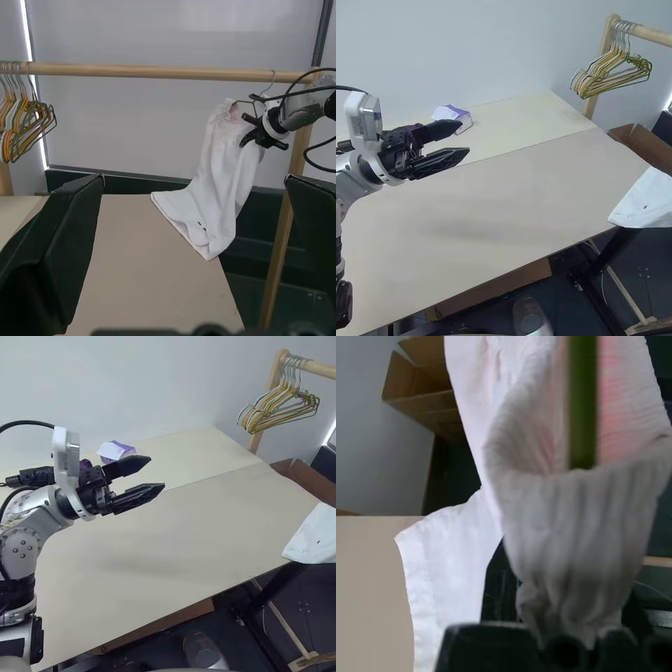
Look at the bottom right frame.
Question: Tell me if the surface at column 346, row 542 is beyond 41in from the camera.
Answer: nope

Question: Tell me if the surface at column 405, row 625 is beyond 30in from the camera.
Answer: nope

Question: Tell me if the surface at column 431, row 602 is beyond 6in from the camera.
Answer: yep

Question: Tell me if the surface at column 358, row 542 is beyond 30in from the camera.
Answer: nope

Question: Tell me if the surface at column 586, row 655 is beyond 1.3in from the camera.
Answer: yep

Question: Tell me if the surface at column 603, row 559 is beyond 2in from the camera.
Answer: yep

